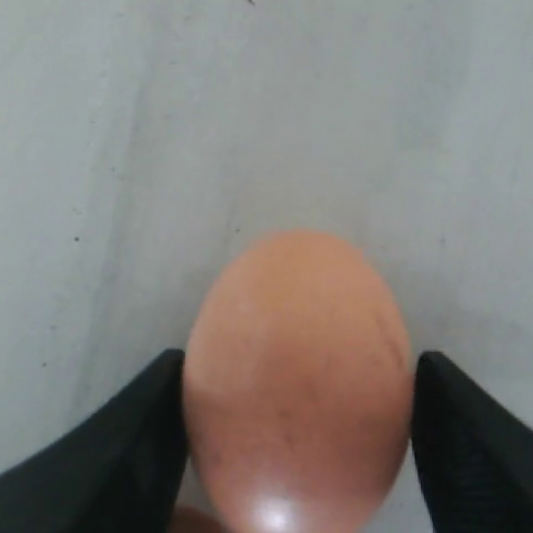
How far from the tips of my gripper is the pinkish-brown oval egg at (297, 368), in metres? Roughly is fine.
About 0.03 metres

